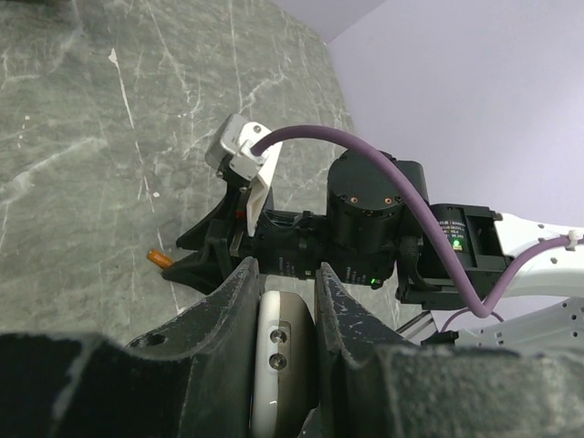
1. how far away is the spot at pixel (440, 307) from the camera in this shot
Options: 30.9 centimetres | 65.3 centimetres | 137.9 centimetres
30.9 centimetres
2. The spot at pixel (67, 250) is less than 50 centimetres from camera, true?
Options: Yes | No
Yes
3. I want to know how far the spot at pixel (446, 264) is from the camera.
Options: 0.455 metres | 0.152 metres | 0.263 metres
0.263 metres
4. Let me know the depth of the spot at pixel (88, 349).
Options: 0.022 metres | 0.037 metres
0.037 metres
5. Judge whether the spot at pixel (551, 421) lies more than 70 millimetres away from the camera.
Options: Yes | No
No
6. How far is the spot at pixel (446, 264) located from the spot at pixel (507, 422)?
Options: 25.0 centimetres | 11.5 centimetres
25.0 centimetres
